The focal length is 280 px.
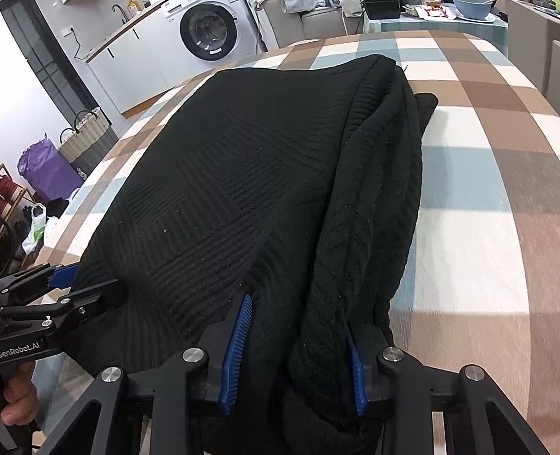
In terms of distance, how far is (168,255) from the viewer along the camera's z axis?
174mm

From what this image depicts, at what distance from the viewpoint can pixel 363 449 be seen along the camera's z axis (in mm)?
78

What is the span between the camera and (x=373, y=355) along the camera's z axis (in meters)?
0.077

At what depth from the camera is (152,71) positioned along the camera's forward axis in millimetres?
2261

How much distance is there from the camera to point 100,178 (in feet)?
1.350

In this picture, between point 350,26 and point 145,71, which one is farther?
point 145,71

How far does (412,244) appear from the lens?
0.137 meters

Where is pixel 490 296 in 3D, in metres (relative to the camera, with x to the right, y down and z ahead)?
(0.100, 0.032, 0.101)

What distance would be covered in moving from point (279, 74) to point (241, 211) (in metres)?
0.211

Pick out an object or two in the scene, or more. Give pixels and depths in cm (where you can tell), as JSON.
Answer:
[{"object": "washing machine", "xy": [206, 29], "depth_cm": 174.4}, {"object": "black ribbed knit garment", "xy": [233, 172], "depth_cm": 20.6}, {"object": "checked tablecloth", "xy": [504, 194], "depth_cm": 13.2}, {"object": "blue bowl", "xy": [470, 6]}]

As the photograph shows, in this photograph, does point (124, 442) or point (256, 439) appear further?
point (256, 439)

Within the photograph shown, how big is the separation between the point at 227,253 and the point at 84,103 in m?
3.551

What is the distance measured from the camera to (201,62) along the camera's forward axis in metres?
2.054

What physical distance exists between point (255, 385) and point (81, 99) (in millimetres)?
3630

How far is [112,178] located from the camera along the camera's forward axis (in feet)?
1.249

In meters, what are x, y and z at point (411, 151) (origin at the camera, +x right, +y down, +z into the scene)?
(0.082, -0.048, 0.156)

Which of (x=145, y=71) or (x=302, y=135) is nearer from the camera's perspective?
(x=302, y=135)

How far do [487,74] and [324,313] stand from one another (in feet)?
1.150
